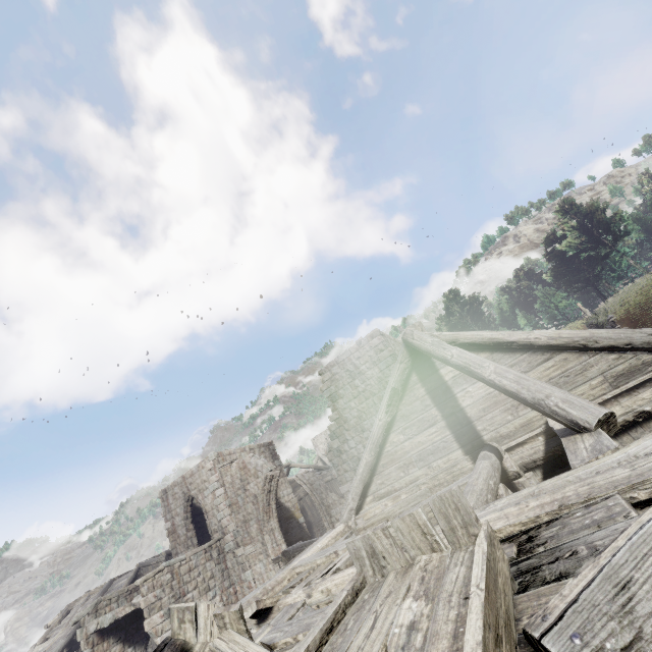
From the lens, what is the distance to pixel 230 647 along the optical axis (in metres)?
2.29

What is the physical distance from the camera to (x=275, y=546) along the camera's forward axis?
17.8m

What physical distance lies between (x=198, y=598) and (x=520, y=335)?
1949cm

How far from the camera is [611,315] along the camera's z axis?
20.6 meters

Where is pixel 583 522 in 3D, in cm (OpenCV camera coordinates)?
(162, 123, 205)

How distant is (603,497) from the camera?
7.22 ft

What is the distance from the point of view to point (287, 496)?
23422mm

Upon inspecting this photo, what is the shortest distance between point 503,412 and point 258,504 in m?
16.3

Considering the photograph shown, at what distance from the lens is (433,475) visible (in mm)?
7832

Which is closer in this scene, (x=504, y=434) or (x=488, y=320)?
(x=504, y=434)

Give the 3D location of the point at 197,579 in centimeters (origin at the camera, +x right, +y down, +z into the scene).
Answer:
(-667, 1310, 1688)

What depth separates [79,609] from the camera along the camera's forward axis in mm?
23953

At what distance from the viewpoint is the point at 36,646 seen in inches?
901

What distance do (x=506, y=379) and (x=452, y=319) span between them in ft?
172

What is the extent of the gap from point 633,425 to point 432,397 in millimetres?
3807

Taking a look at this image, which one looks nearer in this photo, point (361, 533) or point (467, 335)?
point (361, 533)

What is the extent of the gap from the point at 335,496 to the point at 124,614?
473 inches

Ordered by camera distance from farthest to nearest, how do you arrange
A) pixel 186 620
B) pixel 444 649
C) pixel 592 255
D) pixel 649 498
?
pixel 592 255
pixel 186 620
pixel 649 498
pixel 444 649

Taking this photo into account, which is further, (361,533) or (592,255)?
(592,255)

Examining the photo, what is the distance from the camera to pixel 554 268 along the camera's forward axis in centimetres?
4238

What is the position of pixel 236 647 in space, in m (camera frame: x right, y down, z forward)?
(-0.63, 2.27, 2.30)

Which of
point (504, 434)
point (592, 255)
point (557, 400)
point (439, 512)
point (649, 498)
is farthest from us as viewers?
point (592, 255)

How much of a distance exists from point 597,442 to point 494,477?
194cm
